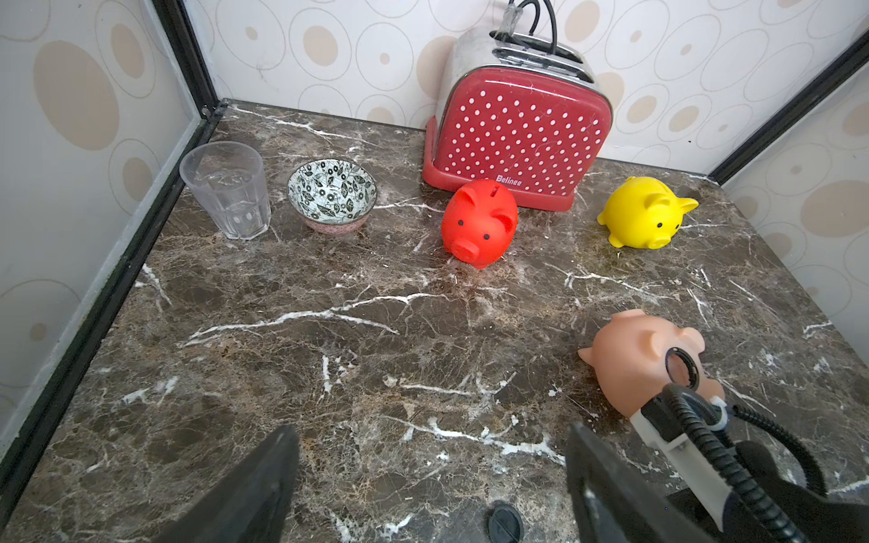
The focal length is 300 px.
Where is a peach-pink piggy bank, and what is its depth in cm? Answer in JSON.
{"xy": [626, 355], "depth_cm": 33.4}
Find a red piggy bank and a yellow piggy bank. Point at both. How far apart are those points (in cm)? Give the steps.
Red piggy bank: pixel (481, 216), depth ≈ 38.5 cm
Yellow piggy bank: pixel (644, 210), depth ≈ 48.6 cm
Offset in the image plane ≈ 27.9 cm
Depth offset = 48.6 - 38.5 = 10.1 cm
Distance = sqrt(offset in the image plane^2 + depth offset^2) = sqrt(27.9^2 + 10.1^2) = 29.7 cm
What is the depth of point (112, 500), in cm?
25.4
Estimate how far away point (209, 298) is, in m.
0.359
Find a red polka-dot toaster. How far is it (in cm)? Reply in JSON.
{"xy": [517, 129], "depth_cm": 44.0}
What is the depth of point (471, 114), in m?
0.430
